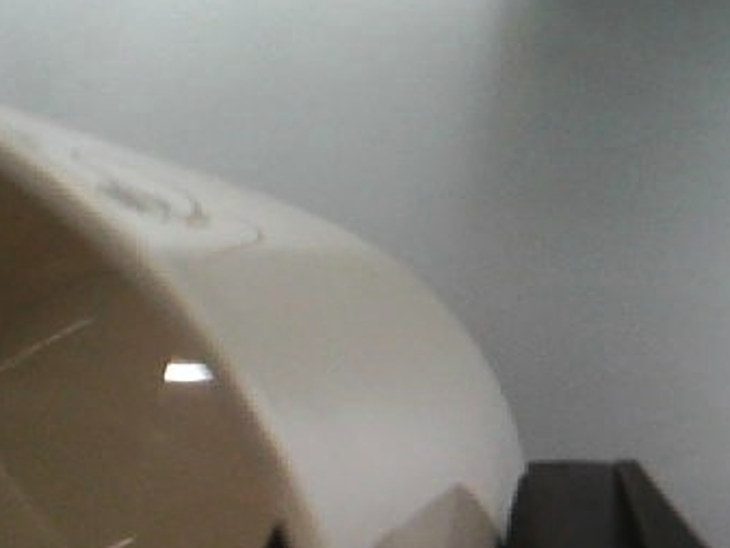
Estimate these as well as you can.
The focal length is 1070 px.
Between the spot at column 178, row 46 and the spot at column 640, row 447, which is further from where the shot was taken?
spot at column 178, row 46

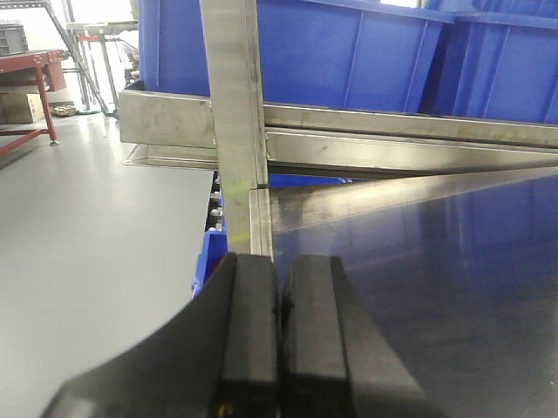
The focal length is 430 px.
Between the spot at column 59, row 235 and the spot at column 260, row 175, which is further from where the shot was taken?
spot at column 59, row 235

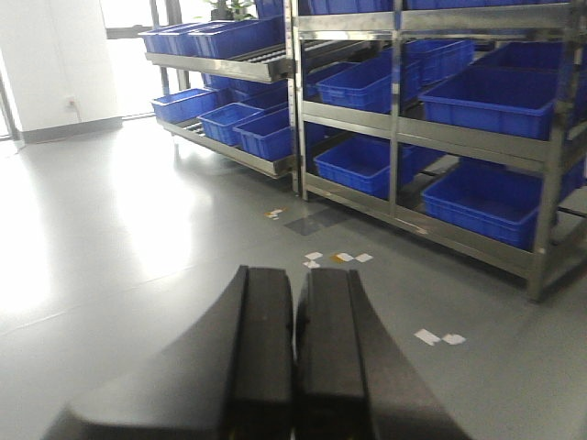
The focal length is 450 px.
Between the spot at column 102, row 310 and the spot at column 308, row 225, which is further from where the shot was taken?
spot at column 308, row 225

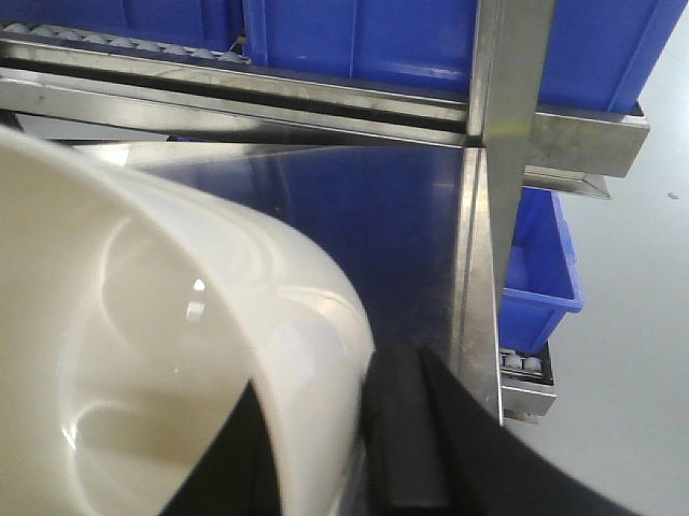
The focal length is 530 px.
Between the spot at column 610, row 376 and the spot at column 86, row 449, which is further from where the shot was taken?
spot at column 610, row 376

